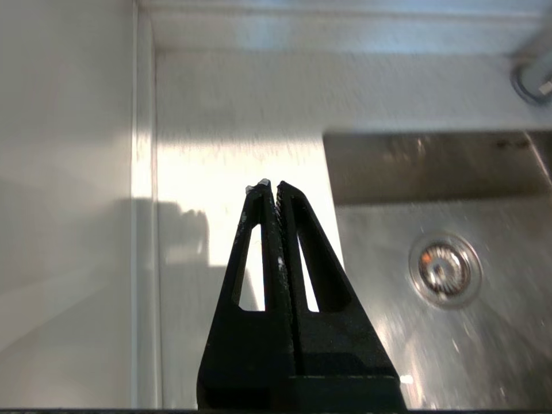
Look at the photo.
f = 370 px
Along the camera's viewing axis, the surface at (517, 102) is 44.3 cm out.
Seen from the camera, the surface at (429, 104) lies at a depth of 41.5 cm.
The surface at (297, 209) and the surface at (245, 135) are 25.2 cm apart.
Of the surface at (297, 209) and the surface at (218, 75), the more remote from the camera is the surface at (218, 75).
